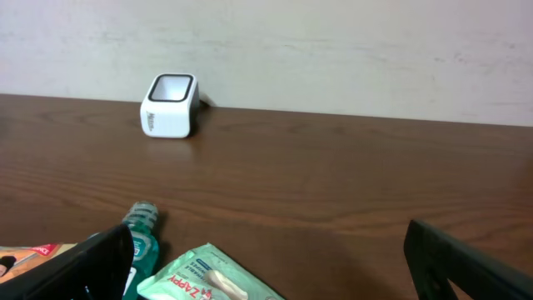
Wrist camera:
Prompt: Should someone push the pale green pack near (x=178, y=283) leftward, as the camera sees it, to bring it within the gripper's reach?
Response: no

Prompt: After a horizontal flip (left swapped with right), which half of the image would the Listerine bottle near (x=139, y=219) be in, right or left?
Response: right

Prompt: Would an arrow drawn from the gripper pointing toward the pale green pack near (x=178, y=283) aim to the right or left?
Response: left

